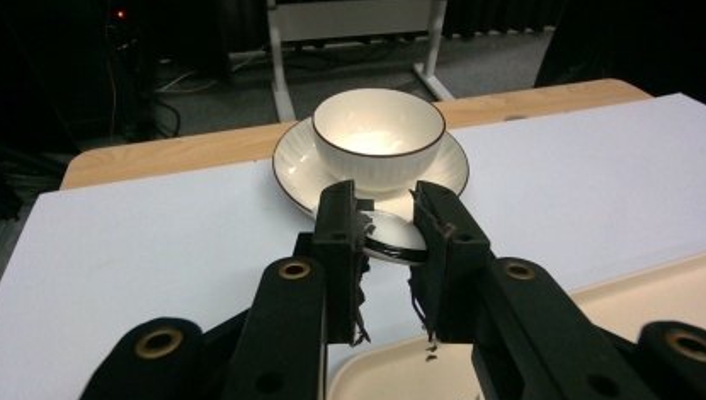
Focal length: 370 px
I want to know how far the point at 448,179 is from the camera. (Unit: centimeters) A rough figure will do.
35 cm or so.
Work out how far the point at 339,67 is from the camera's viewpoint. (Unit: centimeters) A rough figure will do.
Its depth is about 195 cm.
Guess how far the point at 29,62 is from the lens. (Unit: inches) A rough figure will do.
Roughly 38 in.
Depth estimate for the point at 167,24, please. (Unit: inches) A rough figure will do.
Estimated at 65 in.
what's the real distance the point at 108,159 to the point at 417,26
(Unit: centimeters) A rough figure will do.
Around 161 cm.
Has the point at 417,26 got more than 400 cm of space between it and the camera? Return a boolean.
False
